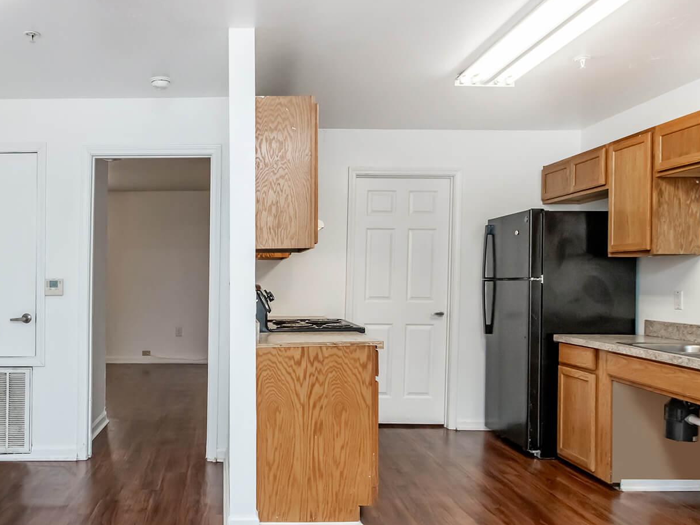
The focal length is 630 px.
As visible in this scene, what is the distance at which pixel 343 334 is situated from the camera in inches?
132

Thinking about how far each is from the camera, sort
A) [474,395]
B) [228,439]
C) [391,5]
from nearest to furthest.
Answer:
[391,5]
[228,439]
[474,395]

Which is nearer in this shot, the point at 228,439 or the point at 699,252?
the point at 228,439

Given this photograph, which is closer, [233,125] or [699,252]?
[233,125]

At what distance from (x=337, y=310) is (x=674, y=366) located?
2311 mm

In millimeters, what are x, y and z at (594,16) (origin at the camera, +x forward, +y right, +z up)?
(2850, 969, 1007)

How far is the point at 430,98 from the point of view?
14.1 ft

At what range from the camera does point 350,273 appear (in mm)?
5114

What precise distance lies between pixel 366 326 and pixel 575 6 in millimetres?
2975

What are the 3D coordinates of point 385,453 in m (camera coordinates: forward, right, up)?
(4.47, 0.22, -1.32)

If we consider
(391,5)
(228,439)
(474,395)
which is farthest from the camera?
(474,395)

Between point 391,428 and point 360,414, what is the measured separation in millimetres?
2142

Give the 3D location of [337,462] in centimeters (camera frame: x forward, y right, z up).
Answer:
(310, -8, -97)

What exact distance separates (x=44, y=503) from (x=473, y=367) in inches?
134

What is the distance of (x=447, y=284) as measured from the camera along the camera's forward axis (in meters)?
5.31

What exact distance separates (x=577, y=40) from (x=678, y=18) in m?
0.40

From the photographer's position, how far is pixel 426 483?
3850 mm

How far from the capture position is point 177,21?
2792mm

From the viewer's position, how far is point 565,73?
385cm

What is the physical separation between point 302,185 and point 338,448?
51.7 inches

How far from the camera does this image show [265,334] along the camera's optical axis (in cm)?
330

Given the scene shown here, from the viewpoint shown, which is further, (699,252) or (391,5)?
(699,252)

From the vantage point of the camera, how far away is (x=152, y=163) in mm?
6890
